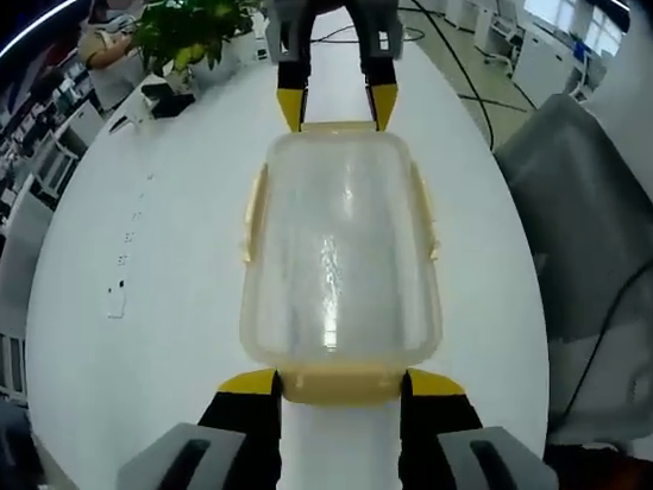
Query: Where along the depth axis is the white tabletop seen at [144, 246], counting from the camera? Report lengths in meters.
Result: 0.317 meters.
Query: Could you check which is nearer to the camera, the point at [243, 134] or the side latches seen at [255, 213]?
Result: The side latches seen at [255, 213].
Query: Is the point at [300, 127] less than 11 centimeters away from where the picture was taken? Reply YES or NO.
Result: NO.
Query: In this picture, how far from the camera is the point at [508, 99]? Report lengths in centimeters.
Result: 162.3 centimeters.
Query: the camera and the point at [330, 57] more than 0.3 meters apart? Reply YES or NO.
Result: YES.
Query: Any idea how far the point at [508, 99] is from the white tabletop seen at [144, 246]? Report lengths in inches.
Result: 109.2 inches.
